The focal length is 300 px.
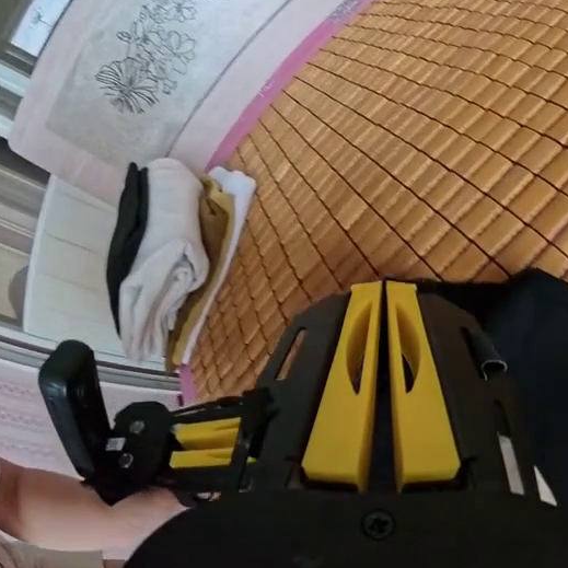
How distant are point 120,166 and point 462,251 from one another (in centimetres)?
69.3

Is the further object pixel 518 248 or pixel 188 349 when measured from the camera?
pixel 188 349

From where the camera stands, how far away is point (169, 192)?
0.535m

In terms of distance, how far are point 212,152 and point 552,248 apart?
66.6 cm

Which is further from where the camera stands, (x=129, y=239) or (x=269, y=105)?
(x=269, y=105)

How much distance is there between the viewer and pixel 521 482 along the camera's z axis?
4.2 centimetres

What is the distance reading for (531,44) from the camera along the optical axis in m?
0.210

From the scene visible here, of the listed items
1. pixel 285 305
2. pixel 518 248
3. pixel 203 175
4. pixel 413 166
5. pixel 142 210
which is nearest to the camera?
pixel 518 248

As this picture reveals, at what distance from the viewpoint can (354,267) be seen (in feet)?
1.069

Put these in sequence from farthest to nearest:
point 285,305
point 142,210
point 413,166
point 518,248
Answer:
point 142,210, point 285,305, point 413,166, point 518,248

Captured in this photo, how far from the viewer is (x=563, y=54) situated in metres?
0.177

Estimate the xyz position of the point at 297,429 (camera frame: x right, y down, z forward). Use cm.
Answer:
(0.2, 3.3, 6.7)

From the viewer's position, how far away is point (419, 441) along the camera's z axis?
57 mm

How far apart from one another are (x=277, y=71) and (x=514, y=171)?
1.791ft

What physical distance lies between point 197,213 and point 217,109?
247mm

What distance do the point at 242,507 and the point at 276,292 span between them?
372 millimetres

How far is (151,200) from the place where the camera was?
0.519m

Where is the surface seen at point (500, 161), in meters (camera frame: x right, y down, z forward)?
(0.192, -0.118, 0.219)

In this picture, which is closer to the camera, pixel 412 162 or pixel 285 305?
pixel 412 162

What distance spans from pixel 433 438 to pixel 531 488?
0.082 ft

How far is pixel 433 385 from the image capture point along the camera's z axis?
0.222 ft

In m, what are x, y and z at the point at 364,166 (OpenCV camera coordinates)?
(0.094, -0.147, 0.356)

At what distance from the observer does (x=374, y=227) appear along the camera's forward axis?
31.8 centimetres
